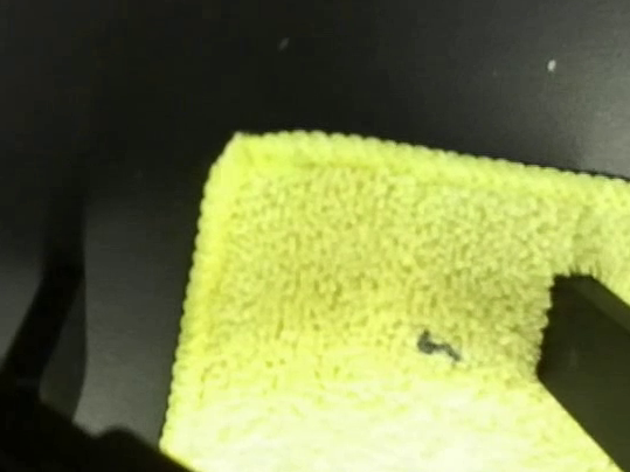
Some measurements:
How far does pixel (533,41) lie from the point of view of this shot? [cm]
~15.3cm
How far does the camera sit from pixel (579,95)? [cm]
~15.9cm
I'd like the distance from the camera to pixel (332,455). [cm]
~16.9cm
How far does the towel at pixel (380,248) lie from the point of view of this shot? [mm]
~156mm
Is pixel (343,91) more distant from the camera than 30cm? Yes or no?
No
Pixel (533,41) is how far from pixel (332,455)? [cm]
~8.3cm
